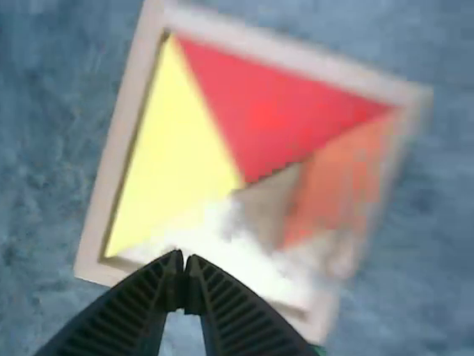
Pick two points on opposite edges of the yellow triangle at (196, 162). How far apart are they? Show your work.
Physical size ≈ 4.6 cm
Edges: (135, 145), (240, 174)
Size in the image = √((240 − 135)² + (174 − 145)²) = 109 px
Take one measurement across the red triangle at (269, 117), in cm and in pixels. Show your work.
Physical size ≈ 4.7 cm
Edges: (248, 182), (284, 71)
Size in the image = √((284 − 248)² + (182 − 71)²) = 117 px
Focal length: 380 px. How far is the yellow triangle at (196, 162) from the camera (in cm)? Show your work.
Depth = focal length × physical size ÷ size in the image = 380 × 4.6 ÷ 109 = 16.0 cm
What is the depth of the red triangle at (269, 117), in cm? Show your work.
Depth = focal length × physical size ÷ size in the image = 380 × 4.7 ÷ 117 = 15.3 cm
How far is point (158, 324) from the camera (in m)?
0.10
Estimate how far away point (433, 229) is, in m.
0.18
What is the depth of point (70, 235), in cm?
17.8
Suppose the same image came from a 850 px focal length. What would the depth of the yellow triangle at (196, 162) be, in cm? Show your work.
Depth = focal length × physical size ÷ size in the image = 850 × 4.6 ÷ 109 = 35.9 cm
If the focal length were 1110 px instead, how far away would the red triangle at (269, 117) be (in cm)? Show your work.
Depth = focal length × physical size ÷ size in the image = 1110 × 4.7 ÷ 117 = 44.6 cm
